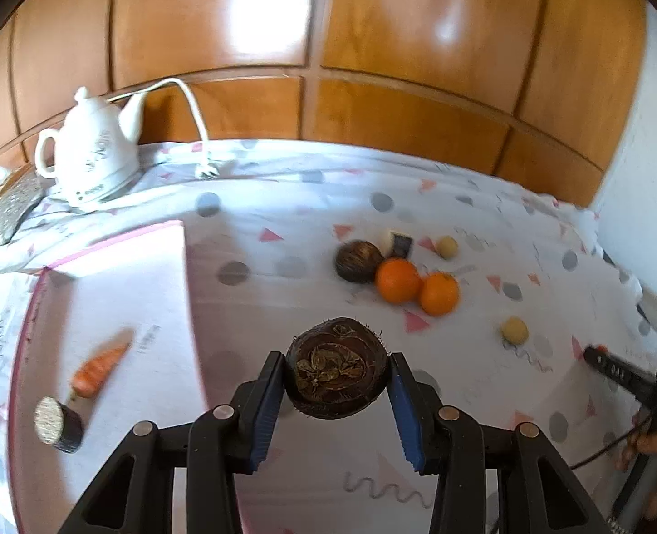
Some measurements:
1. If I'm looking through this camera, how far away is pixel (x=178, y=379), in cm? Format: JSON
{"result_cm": 16}
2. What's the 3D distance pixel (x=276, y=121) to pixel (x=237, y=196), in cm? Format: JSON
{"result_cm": 19}
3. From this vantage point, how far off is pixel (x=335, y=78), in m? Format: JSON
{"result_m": 0.37}
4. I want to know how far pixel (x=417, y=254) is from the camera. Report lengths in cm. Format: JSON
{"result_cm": 30}
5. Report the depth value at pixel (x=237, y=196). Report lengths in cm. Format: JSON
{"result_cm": 31}
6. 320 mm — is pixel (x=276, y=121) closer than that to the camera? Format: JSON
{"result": false}
